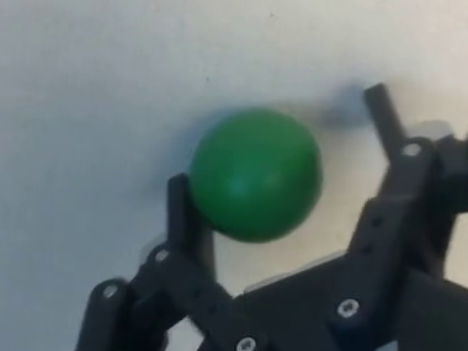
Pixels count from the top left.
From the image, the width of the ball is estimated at 1.6 inches.
